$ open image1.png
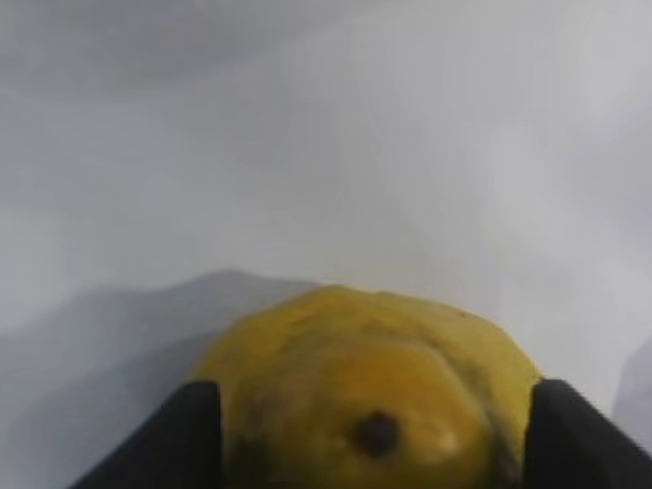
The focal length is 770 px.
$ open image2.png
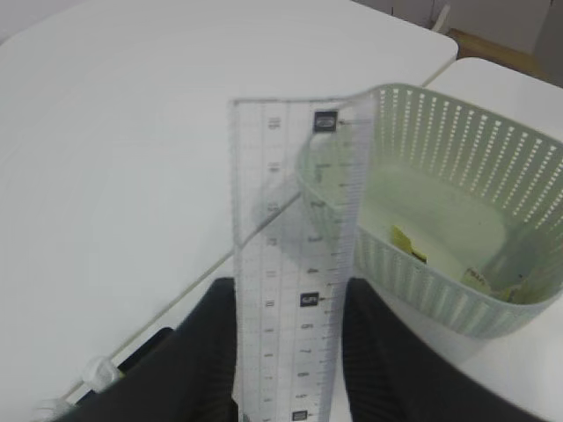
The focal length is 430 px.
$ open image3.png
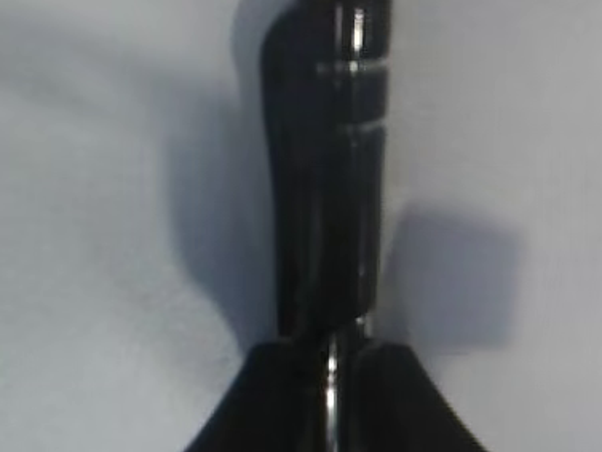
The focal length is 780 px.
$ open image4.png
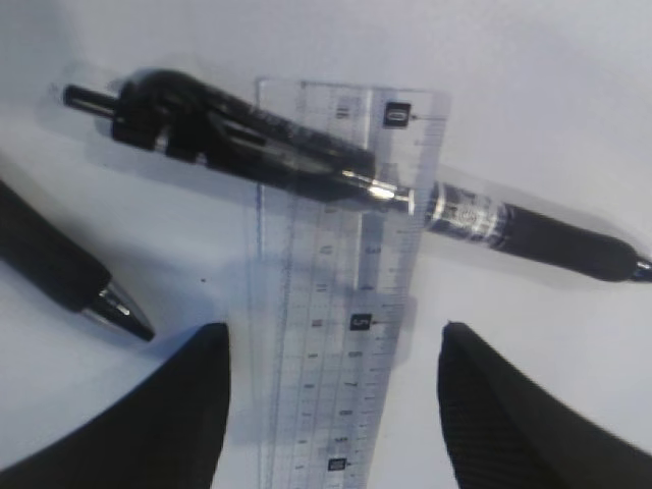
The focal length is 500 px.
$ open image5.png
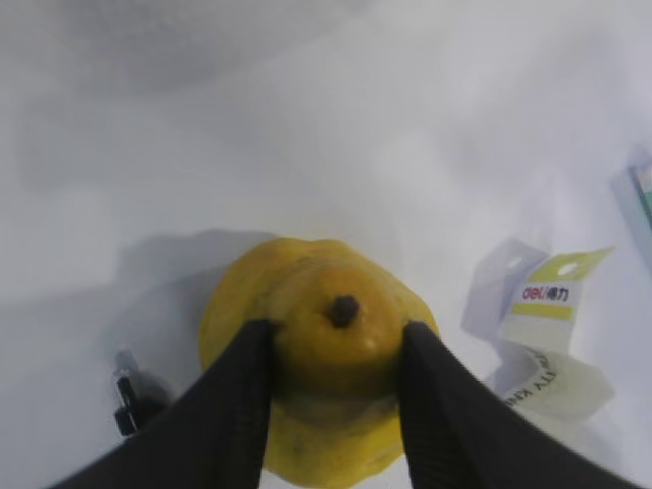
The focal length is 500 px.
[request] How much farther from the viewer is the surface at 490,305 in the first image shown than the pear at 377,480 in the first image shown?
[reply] 8.7 cm
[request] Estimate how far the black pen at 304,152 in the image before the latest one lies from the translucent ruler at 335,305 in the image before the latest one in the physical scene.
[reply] 4.1 cm
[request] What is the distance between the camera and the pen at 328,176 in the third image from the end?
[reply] 9.9 cm
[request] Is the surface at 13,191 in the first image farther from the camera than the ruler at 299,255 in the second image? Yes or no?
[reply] yes
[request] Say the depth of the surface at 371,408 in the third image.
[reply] 10.8 cm
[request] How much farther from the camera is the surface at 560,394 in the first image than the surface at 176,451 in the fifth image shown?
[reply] 4.1 cm
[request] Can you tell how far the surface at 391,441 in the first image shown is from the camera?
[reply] 10.3 cm
